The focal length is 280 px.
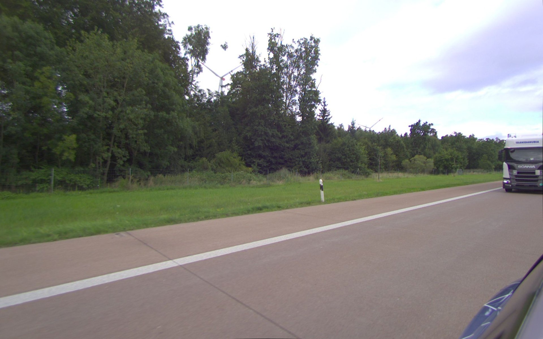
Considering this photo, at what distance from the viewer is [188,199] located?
1728 cm

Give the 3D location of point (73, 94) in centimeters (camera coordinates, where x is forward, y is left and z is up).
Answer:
(2179, 1509, 536)

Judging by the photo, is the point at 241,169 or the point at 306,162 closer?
the point at 241,169

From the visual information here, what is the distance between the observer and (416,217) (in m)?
8.43

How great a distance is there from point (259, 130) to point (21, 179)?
30.9m

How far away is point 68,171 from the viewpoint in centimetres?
2260

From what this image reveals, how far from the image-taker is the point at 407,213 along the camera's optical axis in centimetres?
903

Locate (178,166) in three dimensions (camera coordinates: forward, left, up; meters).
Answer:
(35.84, 11.38, -0.01)

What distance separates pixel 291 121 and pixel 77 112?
38.2 metres

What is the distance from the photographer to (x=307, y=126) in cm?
5123

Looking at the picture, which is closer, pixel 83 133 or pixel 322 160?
pixel 83 133

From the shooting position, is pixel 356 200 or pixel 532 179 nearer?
pixel 356 200

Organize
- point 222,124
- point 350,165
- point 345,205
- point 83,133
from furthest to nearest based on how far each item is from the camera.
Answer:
1. point 350,165
2. point 222,124
3. point 83,133
4. point 345,205

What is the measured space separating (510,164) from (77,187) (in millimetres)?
29709

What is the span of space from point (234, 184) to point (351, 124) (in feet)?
156

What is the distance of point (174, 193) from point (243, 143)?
94.2 ft

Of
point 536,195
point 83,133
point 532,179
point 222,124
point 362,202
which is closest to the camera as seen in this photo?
point 362,202

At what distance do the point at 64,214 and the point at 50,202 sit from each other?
5.16 m

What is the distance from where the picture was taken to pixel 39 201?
15.6 metres

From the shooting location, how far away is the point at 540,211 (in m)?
9.73

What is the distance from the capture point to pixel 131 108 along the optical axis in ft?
79.9

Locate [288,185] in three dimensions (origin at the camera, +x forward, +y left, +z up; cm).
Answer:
(3157, -231, -209)

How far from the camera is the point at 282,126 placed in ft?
162
